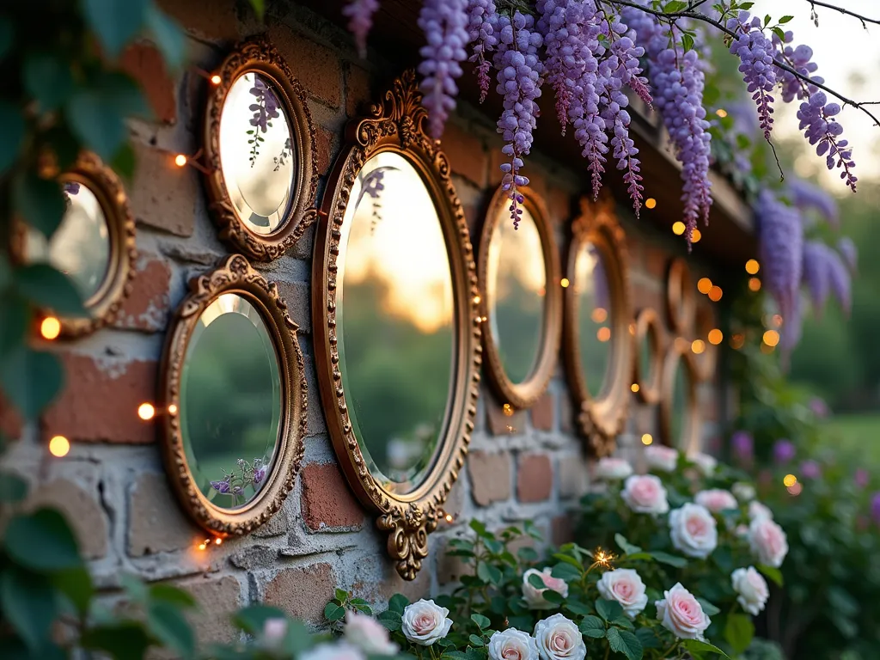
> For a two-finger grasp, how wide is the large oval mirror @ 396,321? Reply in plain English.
About 0.25 m.
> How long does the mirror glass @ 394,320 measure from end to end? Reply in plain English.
close to 0.52 m
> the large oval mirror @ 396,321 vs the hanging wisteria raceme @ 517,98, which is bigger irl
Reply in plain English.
The large oval mirror.
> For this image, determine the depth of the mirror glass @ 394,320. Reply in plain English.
Looks like 2.02 m.
